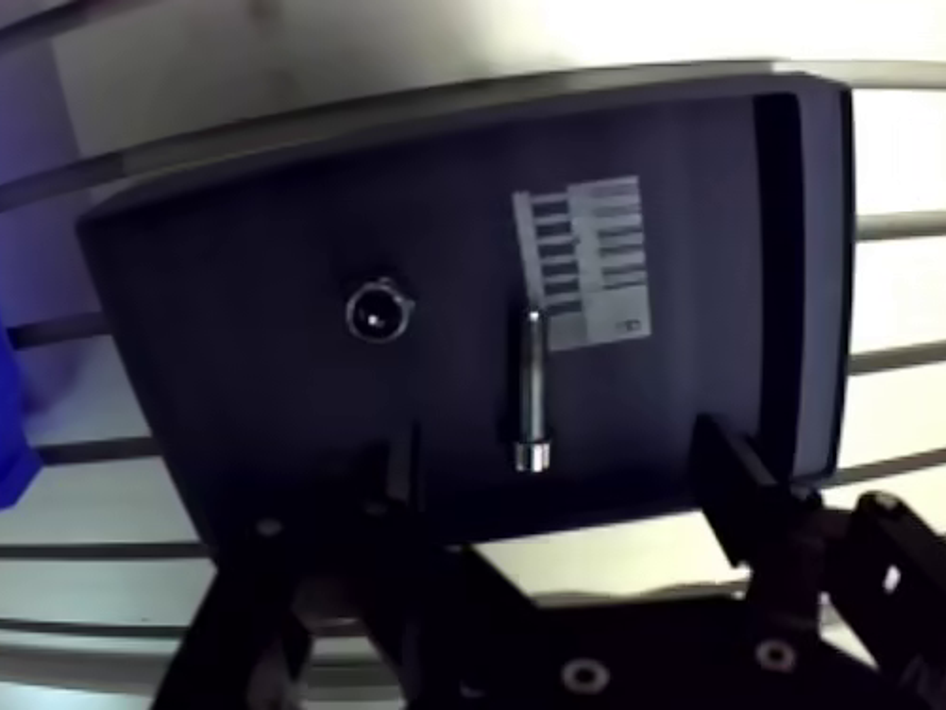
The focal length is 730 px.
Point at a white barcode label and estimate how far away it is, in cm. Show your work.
Location: (580, 225)
Edge pixels: (525, 273), (645, 255)
Apparent size = √((645 − 525)² + (273 − 255)²) = 121 px
True size ≈ 3.5 cm
Depth = focal length × true size ÷ apparent size = 730 × 3.5 ÷ 121 = 21.1 cm
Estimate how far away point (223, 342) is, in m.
0.217
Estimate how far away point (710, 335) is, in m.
0.212
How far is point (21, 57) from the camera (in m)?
0.185
